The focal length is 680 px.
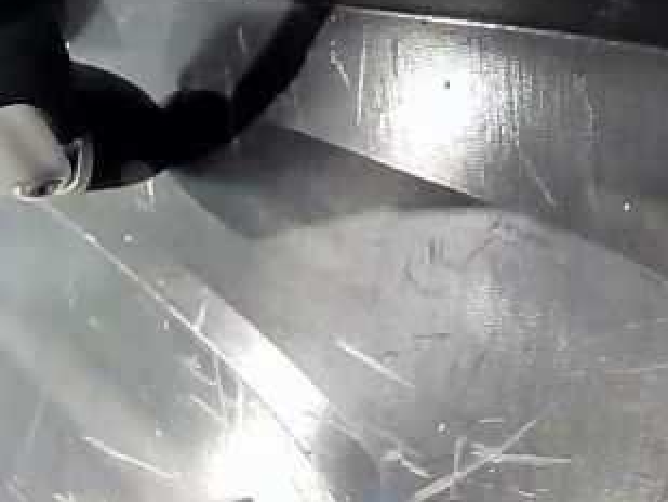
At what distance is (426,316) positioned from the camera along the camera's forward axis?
8.6 centimetres

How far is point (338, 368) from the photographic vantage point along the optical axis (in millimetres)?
95

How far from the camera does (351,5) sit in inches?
3.60

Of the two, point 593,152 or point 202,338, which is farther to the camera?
point 202,338

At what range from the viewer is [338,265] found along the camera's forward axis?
0.095 meters

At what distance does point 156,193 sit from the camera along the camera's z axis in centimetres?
12.2

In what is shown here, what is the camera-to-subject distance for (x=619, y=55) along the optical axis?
0.070 m

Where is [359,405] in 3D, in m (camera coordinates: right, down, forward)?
(0.004, 0.020, 0.093)

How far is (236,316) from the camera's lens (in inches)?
4.26

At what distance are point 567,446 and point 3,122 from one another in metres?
0.074

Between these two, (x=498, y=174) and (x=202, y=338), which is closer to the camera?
(x=498, y=174)

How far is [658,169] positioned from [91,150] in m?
0.072

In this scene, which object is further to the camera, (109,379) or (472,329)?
(109,379)

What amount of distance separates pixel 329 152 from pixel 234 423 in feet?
0.142

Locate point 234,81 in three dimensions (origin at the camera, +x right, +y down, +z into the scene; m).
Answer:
(-0.016, -0.027, 0.109)

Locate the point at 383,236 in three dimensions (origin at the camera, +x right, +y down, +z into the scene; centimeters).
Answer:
(0.7, -0.2, 9.1)

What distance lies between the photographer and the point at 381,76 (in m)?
0.089

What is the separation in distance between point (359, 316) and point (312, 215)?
0.016 m

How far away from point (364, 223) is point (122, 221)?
0.181 ft

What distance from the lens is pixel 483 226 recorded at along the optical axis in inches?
3.17
